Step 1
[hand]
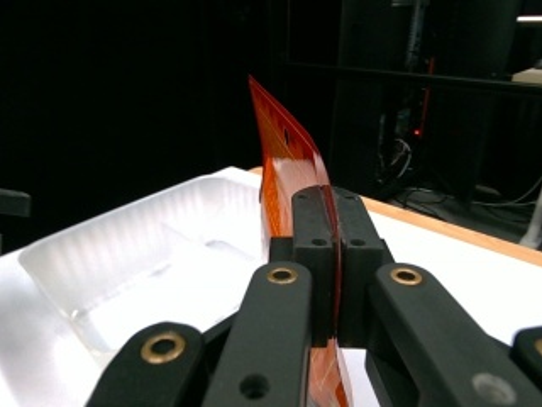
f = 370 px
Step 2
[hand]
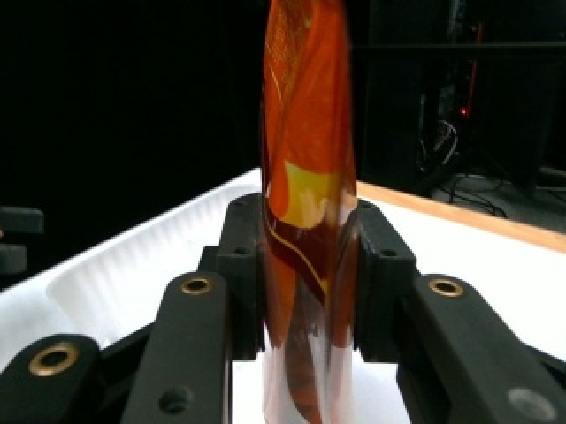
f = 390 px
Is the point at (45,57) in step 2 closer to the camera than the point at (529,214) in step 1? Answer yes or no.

yes

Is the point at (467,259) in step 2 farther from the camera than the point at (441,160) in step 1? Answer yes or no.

no

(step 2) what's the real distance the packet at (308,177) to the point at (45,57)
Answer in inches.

46.5

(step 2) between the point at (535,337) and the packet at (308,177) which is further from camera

point at (535,337)

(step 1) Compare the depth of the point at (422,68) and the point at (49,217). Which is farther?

point at (422,68)

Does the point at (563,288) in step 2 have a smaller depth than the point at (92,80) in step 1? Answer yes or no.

yes

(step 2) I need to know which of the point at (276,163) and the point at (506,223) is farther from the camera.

point at (506,223)

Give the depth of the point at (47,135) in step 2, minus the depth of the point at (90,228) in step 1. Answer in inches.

25.4

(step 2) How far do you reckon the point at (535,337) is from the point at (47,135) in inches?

45.5

